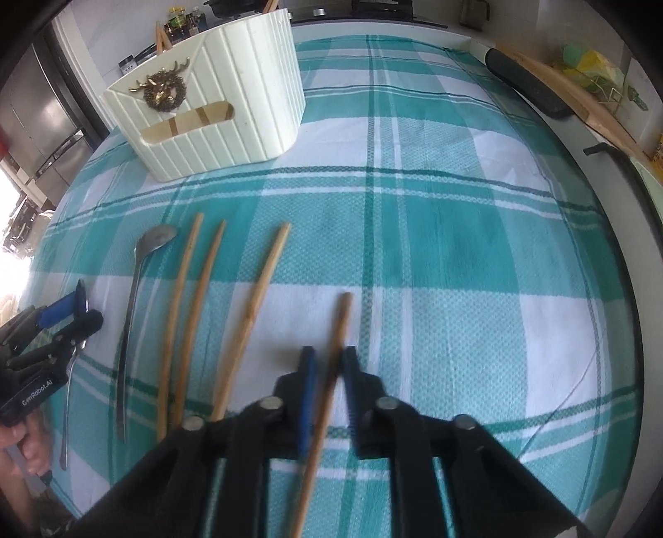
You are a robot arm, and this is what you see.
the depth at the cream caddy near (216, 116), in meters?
Depth: 0.146 meters.
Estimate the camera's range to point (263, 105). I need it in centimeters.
Close to 14.5 centimeters.
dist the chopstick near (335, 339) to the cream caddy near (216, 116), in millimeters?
Looks like 179 millimeters.
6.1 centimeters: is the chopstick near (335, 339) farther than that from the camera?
Yep.
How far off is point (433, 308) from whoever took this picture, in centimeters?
Somewhere near 12.9 centimeters.
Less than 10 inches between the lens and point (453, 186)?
Yep.
